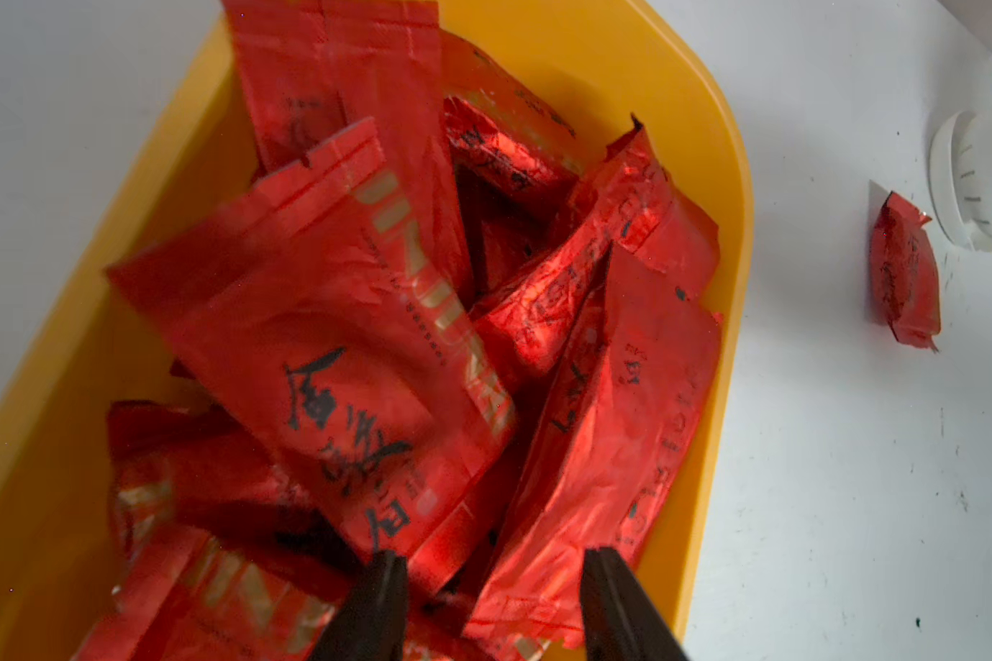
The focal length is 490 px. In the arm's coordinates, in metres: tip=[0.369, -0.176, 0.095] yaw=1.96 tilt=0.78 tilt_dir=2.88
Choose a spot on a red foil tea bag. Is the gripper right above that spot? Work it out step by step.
Red foil tea bag: at (298, 297)
Going straight down, the gripper lands at: (433, 520)
Offset right in the image ≈ -0.037 m
Offset up in the image ≈ 0.049 m
Image right, in the arm's axes = (cos(yaw), sin(yaw)) = (cos(1.96), sin(1.96)) = (-0.379, 0.925)
Image up, in the arm's axes = (-sin(yaw), cos(yaw)) = (-0.925, -0.379)
Move = offset right · image right + offset up · image up = -0.037 · (-0.379, 0.925) + 0.049 · (-0.925, -0.379) = (-0.031, -0.053) m
Target = tip + move = (0.369, -0.176) + (-0.031, -0.053) = (0.338, -0.229) m
Distance to move = √((-0.031)² + (-0.053)²) = 0.061 m
Lined up (within 0.02 m)? 0.061 ≥ 0.02, so no
